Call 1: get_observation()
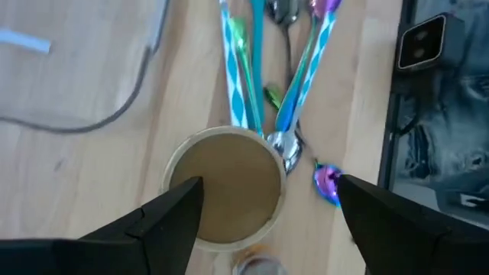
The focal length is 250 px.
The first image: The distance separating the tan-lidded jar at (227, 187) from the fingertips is 0.02 meters.
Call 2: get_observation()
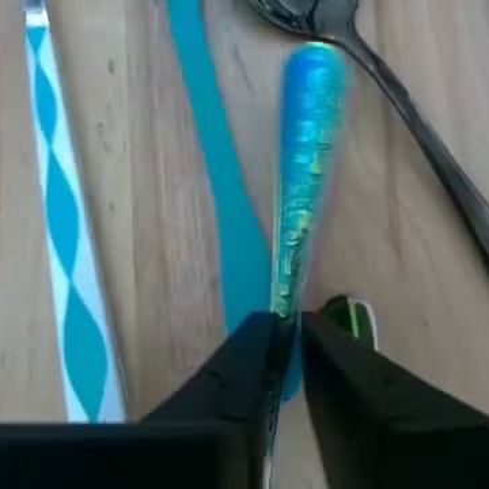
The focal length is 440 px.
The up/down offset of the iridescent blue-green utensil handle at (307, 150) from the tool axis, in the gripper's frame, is 0.04 meters up.
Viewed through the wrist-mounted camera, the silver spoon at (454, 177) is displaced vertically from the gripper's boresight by 0.03 meters up.
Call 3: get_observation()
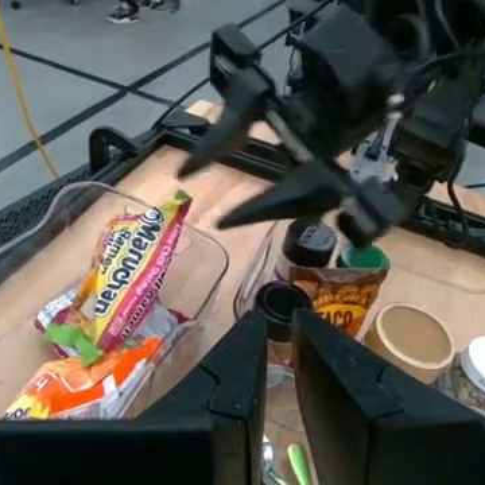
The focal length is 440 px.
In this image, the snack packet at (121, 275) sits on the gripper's left.
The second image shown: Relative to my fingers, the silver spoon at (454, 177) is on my right.
